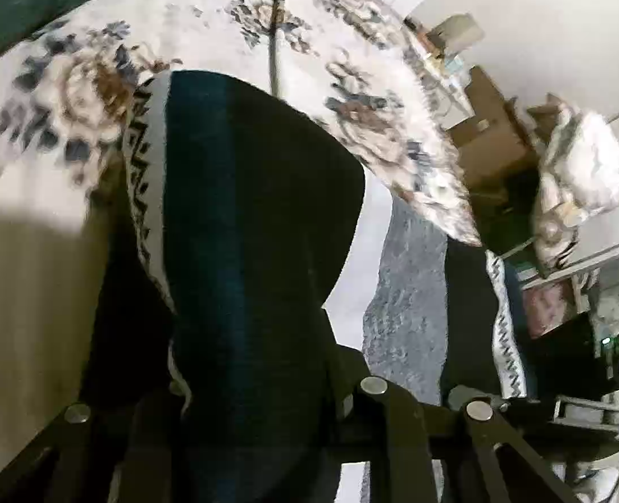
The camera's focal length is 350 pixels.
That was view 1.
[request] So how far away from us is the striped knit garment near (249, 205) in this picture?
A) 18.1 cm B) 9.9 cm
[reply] B
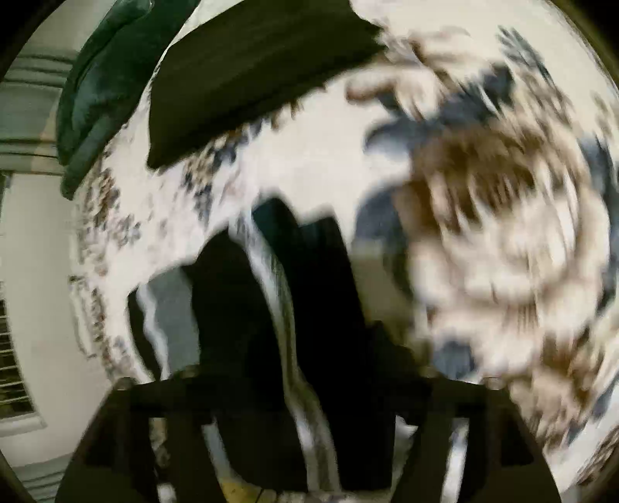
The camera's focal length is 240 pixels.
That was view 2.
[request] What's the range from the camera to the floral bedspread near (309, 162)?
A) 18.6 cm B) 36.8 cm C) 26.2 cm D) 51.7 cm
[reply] A
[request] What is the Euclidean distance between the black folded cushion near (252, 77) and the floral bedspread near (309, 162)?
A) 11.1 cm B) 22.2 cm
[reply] A
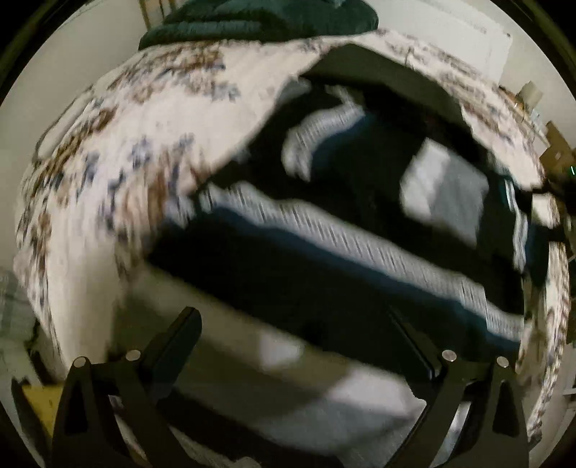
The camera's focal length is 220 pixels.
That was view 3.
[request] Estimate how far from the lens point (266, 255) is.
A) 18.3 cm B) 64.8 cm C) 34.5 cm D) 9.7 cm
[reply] A
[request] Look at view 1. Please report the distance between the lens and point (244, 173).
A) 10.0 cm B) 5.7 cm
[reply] A
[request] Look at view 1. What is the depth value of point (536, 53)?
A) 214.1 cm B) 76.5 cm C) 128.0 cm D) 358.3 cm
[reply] C
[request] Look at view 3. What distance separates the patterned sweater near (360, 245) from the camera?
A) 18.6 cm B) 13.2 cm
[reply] A
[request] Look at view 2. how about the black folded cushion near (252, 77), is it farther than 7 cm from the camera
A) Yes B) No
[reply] A
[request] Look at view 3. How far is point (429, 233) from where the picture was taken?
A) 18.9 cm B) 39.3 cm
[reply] A
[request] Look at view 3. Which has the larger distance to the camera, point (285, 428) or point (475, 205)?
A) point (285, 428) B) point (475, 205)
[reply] B
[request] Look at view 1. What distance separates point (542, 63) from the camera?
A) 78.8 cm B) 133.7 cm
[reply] B
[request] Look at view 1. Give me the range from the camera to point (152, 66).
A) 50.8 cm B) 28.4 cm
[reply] B
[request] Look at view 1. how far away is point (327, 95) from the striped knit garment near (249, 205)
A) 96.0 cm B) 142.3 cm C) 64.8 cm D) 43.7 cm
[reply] D
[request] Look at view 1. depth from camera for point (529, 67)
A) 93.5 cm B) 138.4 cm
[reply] B
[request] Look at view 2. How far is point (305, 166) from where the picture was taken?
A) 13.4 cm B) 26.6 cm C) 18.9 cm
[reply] C
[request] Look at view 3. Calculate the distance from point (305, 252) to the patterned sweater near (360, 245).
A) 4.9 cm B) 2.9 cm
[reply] A
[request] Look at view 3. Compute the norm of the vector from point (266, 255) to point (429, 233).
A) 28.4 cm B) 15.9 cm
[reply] B
